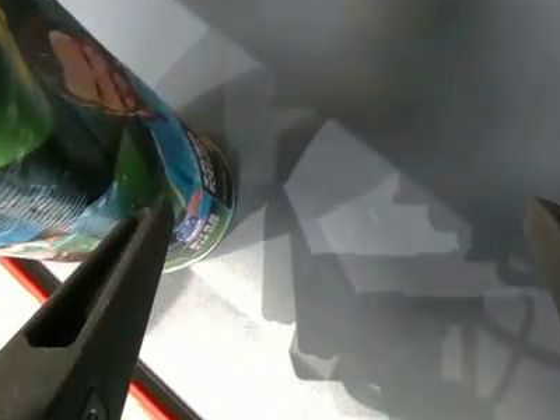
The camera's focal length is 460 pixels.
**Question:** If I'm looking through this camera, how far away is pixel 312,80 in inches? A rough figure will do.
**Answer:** 9

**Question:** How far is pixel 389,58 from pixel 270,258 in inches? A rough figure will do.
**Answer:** 5

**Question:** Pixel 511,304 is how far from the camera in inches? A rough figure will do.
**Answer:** 7

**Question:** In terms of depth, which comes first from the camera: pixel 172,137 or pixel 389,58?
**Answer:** pixel 172,137

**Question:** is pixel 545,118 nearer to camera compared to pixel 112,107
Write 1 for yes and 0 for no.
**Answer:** 0

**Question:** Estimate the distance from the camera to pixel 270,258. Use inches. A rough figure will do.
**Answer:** 8

